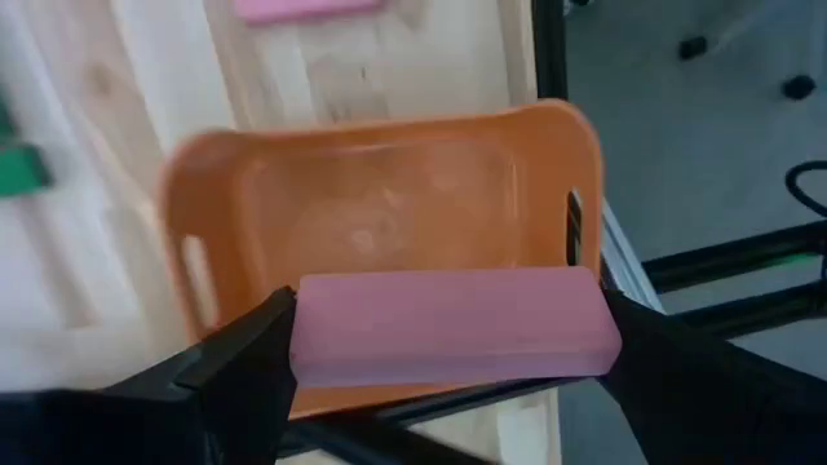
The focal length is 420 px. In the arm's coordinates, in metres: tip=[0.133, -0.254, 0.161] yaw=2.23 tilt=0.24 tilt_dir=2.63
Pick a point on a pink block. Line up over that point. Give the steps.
Pink block: at (446, 323)
Going straight down, the gripper lands at: (455, 309)
Offset right in the picture ~ -0.005 m
Offset up in the picture ~ 0.003 m
Picture right, in the arm's axes = (cos(yaw), sin(yaw)) = (cos(2.23), sin(2.23)) = (-0.612, 0.790)
Picture up, in the arm's axes = (-sin(yaw), cos(yaw)) = (-0.790, -0.612)
Move = offset right * picture right + offset up * picture up = -0.005 * (-0.612, 0.790) + 0.003 * (-0.790, -0.612) = (0.001, -0.006) m
Goal = tip + move = (0.133, -0.254) + (0.001, -0.006) = (0.134, -0.260) m
Length of the move = sqrt(0.001**2 + (-0.006)**2) = 0.006 m
Lined up before the move (within 0.02 m)? 0.006 < 0.02, so yes
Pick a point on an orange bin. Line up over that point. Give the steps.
Orange bin: at (388, 207)
Going straight down, the gripper lands at: (455, 309)
Offset right in the picture ~ 0.008 m (measured in the arm's xy plane; from this camera angle, the point appears left of the landing spot)
Offset up in the picture ~ -0.003 m
Picture right, in the arm's axes = (cos(yaw), sin(yaw)) = (cos(2.23), sin(2.23)) = (-0.612, 0.790)
Picture up, in the arm's axes = (-sin(yaw), cos(yaw)) = (-0.790, -0.612)
Move = offset right * picture right + offset up * picture up = 0.008 * (-0.612, 0.790) + (-0.003) * (-0.790, -0.612) = (-0.003, 0.008) m
Goal = tip + move = (0.133, -0.254) + (-0.003, 0.008) = (0.130, -0.246) m
Length of the move = sqrt((-0.003)**2 + 0.008**2) = 0.009 m
Lined up before the move (within 0.02 m)? 0.009 < 0.02, so yes
